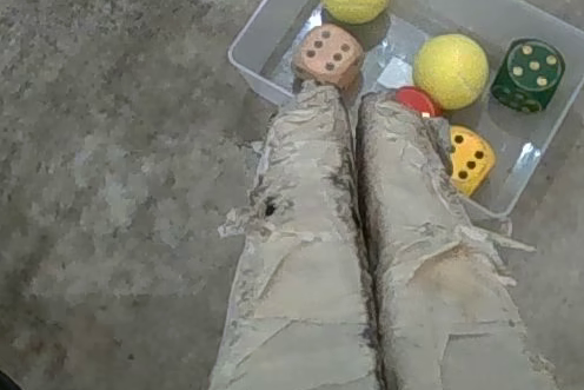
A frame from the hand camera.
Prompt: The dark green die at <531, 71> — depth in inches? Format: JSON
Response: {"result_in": 24.8}

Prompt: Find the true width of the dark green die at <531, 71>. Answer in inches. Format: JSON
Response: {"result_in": 1.9}

